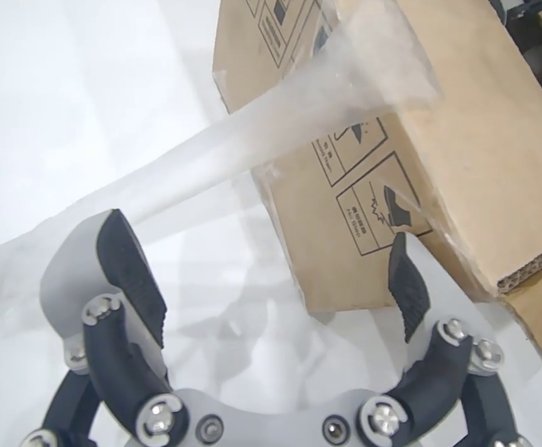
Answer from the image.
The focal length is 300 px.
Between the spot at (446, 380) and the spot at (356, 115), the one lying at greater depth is the spot at (356, 115).
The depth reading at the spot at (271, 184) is 8.9 inches.
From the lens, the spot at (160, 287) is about 8.6 inches away.
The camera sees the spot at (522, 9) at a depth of 6.2 inches.
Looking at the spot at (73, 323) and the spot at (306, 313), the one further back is the spot at (306, 313).
